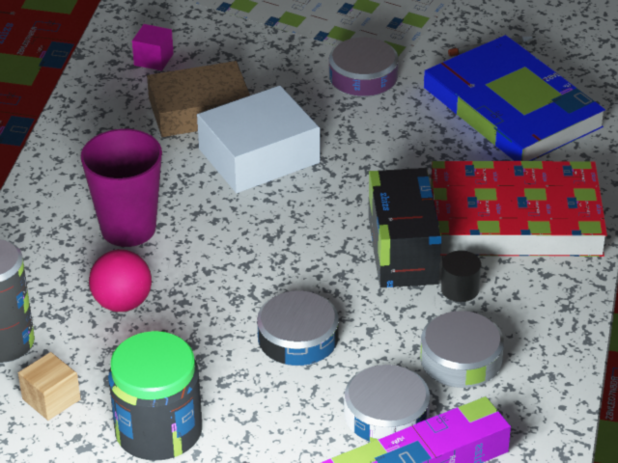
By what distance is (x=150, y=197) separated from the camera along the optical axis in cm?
200.6

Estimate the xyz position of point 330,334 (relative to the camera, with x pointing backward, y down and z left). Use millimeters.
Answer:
(-1897, 106, -22)

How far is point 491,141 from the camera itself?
2178 mm

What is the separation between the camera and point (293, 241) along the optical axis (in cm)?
205.2

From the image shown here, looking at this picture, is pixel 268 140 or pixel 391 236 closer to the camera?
pixel 391 236

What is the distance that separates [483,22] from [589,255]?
45.4 centimetres

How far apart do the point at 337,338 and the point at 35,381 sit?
0.32 meters

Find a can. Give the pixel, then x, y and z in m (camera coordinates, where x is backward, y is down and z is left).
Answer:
[297, 328], at (-1.899, 0.100, 0.011)

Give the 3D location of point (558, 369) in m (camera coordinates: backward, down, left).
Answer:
(-1.900, 0.143, -0.258)

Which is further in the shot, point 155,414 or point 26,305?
point 26,305

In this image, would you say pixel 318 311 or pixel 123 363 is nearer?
pixel 123 363

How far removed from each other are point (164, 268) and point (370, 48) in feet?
1.41

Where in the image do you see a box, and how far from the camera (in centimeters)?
(192, 95), 219.4 centimeters

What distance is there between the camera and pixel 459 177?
208.3 centimetres

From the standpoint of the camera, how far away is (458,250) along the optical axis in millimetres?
2029

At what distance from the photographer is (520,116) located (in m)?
2.17

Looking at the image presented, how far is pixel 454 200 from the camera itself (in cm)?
205.4

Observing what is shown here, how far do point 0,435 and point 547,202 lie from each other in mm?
656

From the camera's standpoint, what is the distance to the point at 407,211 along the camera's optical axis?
1.98m
